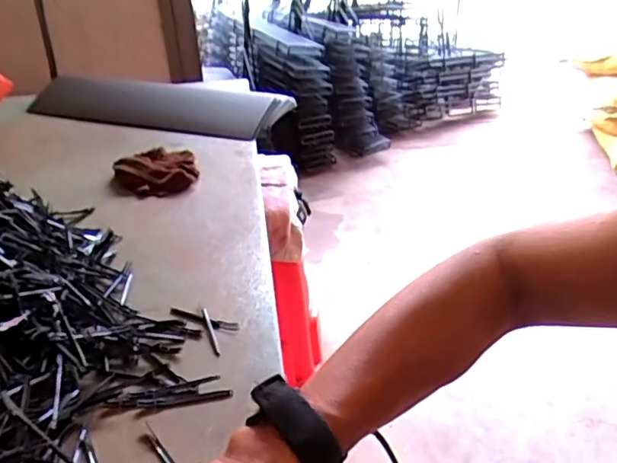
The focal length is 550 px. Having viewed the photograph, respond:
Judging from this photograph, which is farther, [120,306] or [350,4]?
[350,4]

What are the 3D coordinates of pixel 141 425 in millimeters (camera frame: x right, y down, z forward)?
(-164, 190, 538)

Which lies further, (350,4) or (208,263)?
(350,4)

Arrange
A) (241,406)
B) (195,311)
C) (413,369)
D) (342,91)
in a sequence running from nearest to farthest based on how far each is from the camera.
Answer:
(413,369) → (241,406) → (195,311) → (342,91)

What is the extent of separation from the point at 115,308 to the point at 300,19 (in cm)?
142.4

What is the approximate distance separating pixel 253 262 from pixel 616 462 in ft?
2.881

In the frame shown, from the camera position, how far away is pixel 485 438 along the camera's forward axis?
1162 mm

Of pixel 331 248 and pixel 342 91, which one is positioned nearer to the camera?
pixel 331 248

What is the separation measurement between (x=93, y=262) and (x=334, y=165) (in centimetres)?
141.2

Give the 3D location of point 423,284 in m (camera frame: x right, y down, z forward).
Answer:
(0.074, 0.034, 0.352)

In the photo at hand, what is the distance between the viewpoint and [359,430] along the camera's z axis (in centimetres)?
31.4

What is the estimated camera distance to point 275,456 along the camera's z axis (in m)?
0.297

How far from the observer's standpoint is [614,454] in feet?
3.643

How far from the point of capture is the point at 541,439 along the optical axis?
115.4cm

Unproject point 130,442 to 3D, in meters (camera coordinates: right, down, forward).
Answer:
(-0.170, 0.202, 0.524)

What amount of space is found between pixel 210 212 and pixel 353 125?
3.969 feet

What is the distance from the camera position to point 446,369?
13.49 inches

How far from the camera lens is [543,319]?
1.146 ft

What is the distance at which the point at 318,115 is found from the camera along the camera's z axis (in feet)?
6.226

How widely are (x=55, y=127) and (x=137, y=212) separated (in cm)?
45.9

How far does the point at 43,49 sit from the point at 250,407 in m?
1.474

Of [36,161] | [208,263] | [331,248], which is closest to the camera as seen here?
[208,263]

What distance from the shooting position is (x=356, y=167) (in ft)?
6.817
